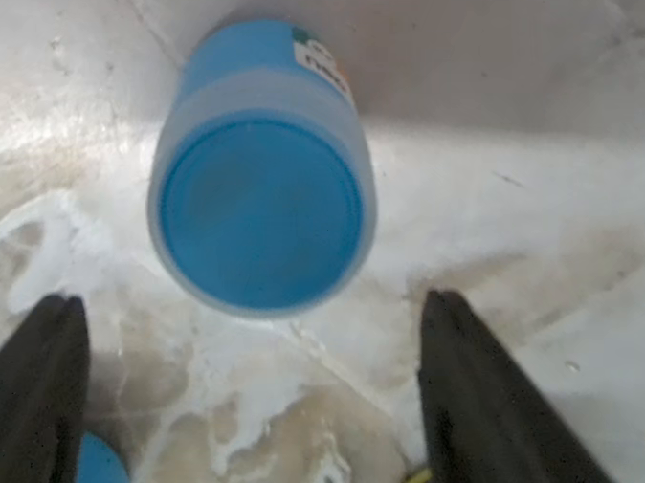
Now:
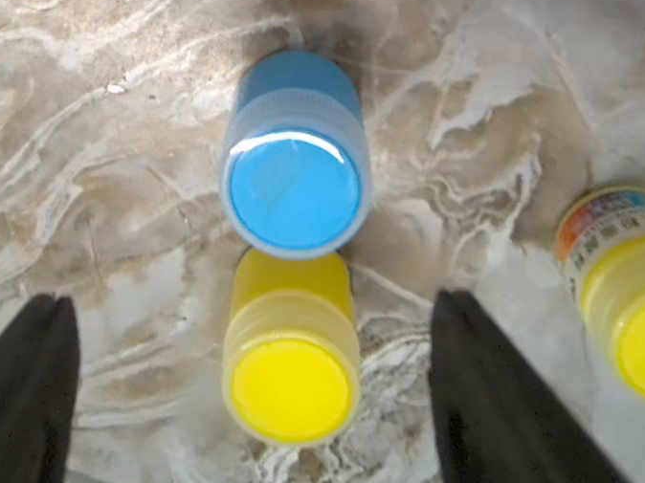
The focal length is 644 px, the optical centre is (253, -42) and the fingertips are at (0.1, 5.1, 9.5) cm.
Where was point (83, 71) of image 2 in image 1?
out of view
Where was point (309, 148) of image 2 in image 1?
out of view
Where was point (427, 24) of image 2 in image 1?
[161, 358]
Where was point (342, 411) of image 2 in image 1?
out of view
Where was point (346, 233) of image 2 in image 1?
out of view
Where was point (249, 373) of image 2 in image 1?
out of view
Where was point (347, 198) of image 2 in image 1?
out of view
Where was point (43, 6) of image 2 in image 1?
out of view
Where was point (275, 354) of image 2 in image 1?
out of view
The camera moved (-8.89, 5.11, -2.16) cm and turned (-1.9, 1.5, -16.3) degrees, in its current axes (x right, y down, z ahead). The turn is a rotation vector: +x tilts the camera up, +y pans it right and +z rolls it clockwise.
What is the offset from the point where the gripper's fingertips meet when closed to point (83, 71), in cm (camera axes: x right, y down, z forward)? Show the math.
In image 1: out of view, so can't triangulate
Estimated depth ~ 17.3 cm
Right of the camera ~ -4.6 cm
Down from the camera ~ 2.8 cm
From the fingertips = (right, down, depth) - fingertips = (-4.6, 2.8, 17.3) - (0.1, 5.1, 9.5) = (-4.7, -2.3, 7.8) cm
Would the fingertips close on that exact spot? no
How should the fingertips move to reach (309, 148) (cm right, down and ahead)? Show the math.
In image 1: out of view, so can't triangulate
Estimated depth ~ 13.7 cm
Right of the camera ~ 1.2 cm
Down from the camera ~ 3.8 cm
From the fingertips = (right, down, depth) - fingertips = (1.2, 3.8, 13.7) - (0.1, 5.1, 9.5) = (1.1, -1.3, 4.2) cm
Would the fingertips close on that exact spot? no
